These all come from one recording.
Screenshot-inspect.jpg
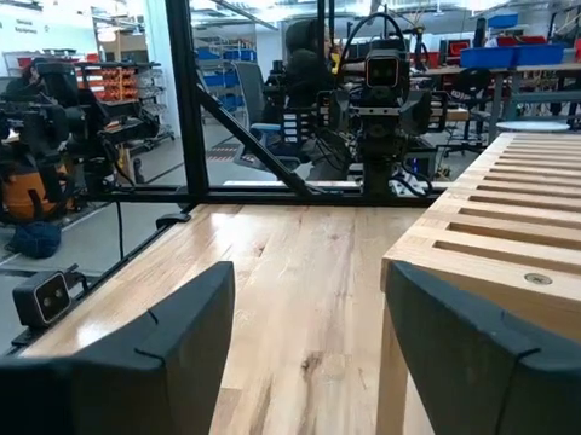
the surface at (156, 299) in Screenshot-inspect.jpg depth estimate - 46.0 cm
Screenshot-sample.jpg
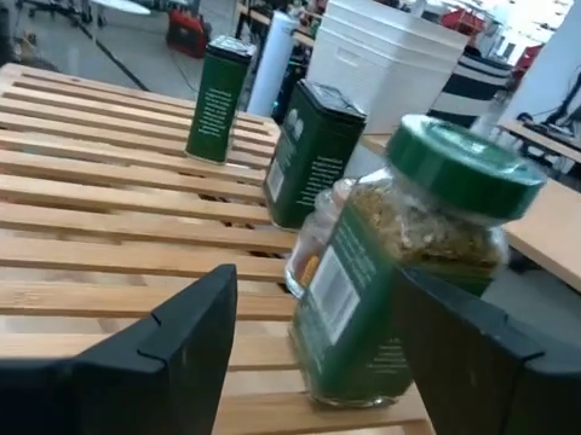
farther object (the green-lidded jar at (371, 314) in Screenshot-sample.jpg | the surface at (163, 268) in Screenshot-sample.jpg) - the surface at (163, 268) in Screenshot-sample.jpg
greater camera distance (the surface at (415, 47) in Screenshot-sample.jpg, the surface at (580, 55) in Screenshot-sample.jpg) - the surface at (580, 55) in Screenshot-sample.jpg
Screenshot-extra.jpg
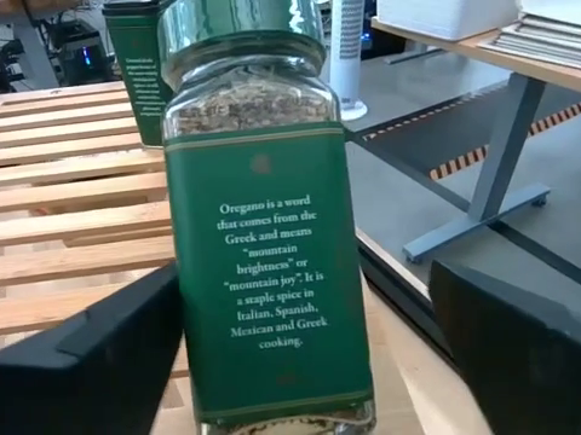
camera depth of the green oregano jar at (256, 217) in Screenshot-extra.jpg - 8.6 cm
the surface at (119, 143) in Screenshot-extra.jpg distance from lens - 24.6 cm
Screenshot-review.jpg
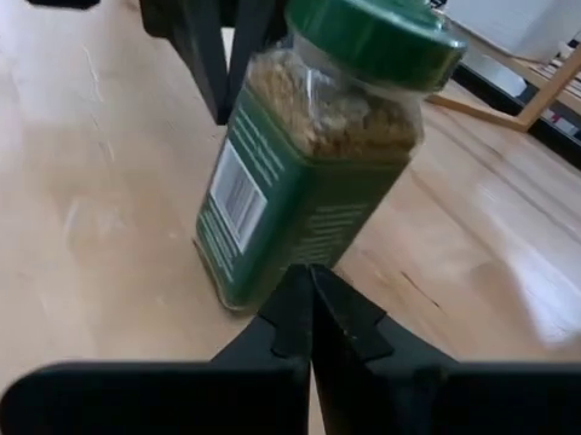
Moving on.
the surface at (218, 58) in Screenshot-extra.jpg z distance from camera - 9.3 cm
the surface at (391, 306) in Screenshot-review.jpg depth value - 17.7 cm
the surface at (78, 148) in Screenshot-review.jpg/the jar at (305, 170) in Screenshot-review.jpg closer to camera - the jar at (305, 170) in Screenshot-review.jpg
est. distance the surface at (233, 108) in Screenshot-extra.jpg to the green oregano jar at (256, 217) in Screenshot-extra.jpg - 2.5 cm
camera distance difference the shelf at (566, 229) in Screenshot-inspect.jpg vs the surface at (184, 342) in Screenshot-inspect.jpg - 14.2 cm
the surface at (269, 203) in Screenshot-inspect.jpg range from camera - 79.1 cm
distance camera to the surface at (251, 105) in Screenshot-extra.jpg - 8.7 cm
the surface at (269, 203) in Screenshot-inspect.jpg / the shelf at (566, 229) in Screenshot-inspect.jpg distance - 61.4 cm
